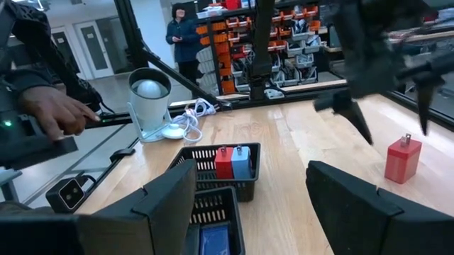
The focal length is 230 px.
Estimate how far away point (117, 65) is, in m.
4.725
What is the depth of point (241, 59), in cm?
255.0
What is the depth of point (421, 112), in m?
0.306
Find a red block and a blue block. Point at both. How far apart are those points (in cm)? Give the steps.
Red block: at (404, 149), depth ≈ 32.9 cm
Blue block: at (242, 169), depth ≈ 37.2 cm
Difference across the image ≈ 23.6 cm
Depth difference = 37.2 - 32.9 = 4.3 cm
Distance = √(difference across the image² + depth difference²) = √(23.6² + 4.3²) = 24.0 cm
